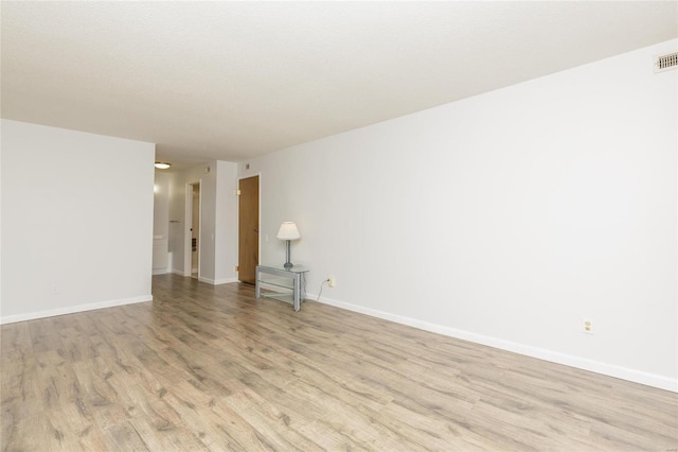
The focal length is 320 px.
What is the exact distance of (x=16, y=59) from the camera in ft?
8.05

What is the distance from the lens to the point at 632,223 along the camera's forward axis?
2.43 meters

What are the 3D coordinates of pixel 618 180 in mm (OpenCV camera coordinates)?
(2177, -351, 2490)

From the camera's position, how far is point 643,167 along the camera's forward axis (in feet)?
7.86

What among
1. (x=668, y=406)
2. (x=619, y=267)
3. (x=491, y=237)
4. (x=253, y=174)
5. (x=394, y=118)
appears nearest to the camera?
(x=668, y=406)

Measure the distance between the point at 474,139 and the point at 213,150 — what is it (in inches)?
165

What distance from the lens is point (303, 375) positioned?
254 cm

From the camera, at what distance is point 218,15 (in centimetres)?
196

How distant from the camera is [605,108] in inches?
100

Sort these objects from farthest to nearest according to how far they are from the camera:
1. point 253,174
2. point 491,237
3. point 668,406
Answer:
point 253,174 > point 491,237 > point 668,406

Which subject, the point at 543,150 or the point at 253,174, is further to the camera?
the point at 253,174

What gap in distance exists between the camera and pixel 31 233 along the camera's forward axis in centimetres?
409

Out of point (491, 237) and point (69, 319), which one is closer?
point (491, 237)

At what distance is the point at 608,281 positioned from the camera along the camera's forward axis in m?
2.53

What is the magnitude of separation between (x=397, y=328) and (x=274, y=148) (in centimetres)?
353

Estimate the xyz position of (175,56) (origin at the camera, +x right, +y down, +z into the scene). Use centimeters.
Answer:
(-125, -129, 244)

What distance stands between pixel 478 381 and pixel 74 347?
3.70 meters

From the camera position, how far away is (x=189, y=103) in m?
3.36

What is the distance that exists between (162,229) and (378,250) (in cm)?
597

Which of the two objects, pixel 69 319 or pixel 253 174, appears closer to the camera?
pixel 69 319

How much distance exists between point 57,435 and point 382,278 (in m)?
3.15

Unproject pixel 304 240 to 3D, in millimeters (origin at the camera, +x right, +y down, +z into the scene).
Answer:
(-555, 230, 5145)

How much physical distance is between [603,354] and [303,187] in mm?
4084
